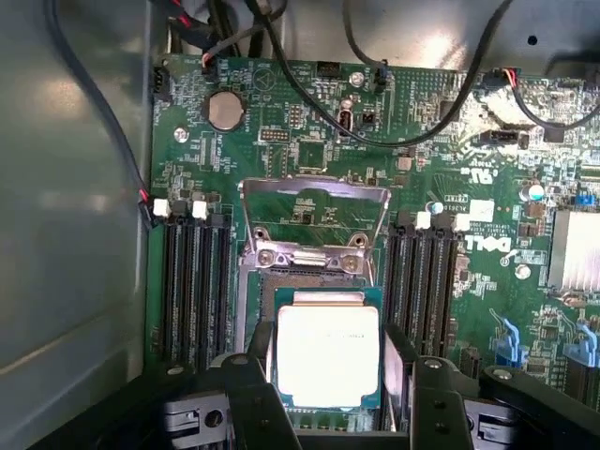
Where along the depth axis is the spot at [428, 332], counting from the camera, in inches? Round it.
Maybe 8 inches.
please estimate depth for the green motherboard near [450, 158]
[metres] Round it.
It's about 0.20 metres away.
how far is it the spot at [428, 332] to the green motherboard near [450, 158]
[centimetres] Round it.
They're about 10 centimetres apart.
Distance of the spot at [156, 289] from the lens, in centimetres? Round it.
21 centimetres or so.
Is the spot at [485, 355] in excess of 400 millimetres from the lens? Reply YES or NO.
NO
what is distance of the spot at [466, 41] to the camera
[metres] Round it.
About 0.21 metres from the camera.
